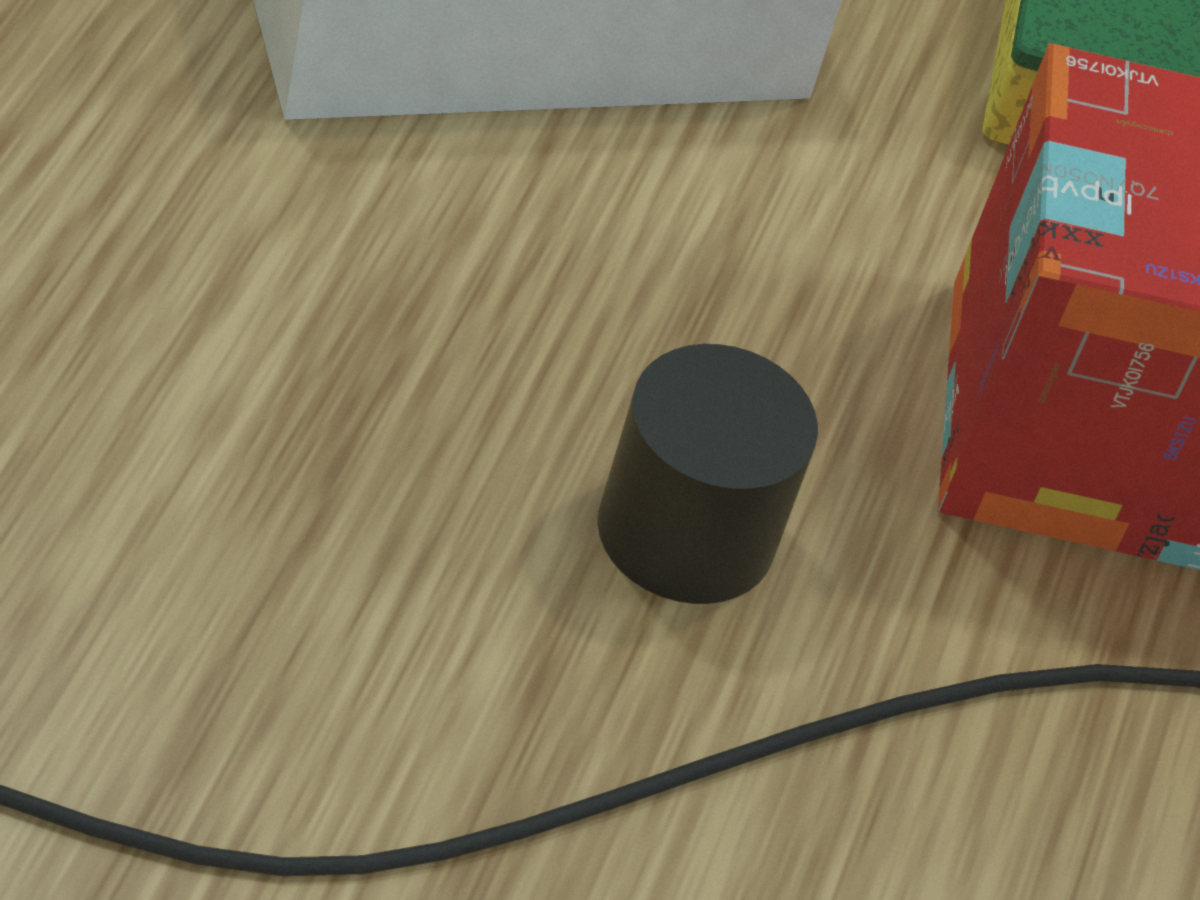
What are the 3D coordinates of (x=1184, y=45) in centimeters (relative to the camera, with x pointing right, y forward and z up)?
(13.3, 74.2, 9.2)

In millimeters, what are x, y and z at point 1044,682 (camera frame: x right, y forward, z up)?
(88, 651, -46)

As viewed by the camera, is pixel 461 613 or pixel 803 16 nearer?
pixel 461 613

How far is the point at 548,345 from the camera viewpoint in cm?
68.7

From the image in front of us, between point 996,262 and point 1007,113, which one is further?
point 1007,113

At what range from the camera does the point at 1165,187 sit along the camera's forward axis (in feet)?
2.113

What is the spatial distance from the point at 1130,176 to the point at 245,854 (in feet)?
0.715

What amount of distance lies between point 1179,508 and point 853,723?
86mm

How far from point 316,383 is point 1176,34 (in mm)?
219

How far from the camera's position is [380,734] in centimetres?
61.6

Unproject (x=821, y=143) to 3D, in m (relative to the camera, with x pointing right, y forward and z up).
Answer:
(0.050, 0.743, 0.070)

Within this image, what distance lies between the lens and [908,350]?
0.706 metres

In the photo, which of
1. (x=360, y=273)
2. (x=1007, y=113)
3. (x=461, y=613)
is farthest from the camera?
(x=1007, y=113)

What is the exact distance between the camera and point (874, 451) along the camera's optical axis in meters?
0.685

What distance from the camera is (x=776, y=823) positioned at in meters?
0.619

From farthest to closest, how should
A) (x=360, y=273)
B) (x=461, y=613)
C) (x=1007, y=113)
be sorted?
(x=1007, y=113), (x=360, y=273), (x=461, y=613)

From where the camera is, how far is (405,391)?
672 millimetres

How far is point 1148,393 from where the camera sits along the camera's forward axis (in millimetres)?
643

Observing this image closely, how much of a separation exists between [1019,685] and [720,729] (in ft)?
0.207

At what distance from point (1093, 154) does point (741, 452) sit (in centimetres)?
9.3

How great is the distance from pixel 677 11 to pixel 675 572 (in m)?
0.142

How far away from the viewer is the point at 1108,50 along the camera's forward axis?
2.414 feet

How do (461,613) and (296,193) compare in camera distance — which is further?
(296,193)
